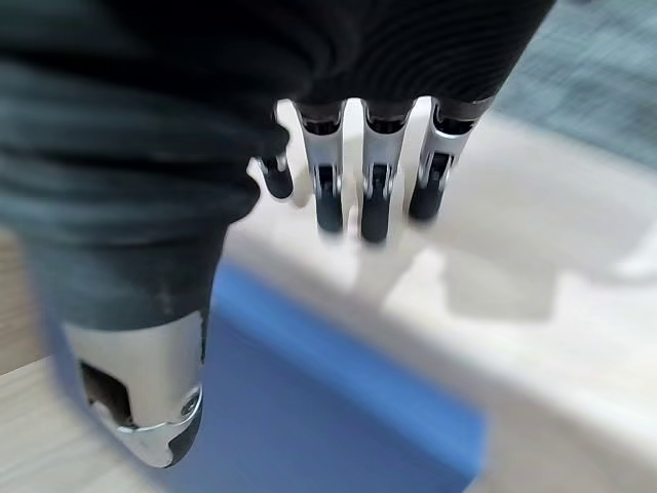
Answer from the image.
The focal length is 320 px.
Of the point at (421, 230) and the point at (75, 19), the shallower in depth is the point at (75, 19).
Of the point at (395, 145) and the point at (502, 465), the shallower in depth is the point at (395, 145).
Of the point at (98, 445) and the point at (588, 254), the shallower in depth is the point at (588, 254).
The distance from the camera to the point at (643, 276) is 13.4cm.
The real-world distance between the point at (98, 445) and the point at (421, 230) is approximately 33.0cm.
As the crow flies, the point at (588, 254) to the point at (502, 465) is 10.6cm.
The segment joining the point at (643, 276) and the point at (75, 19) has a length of 19.6cm.
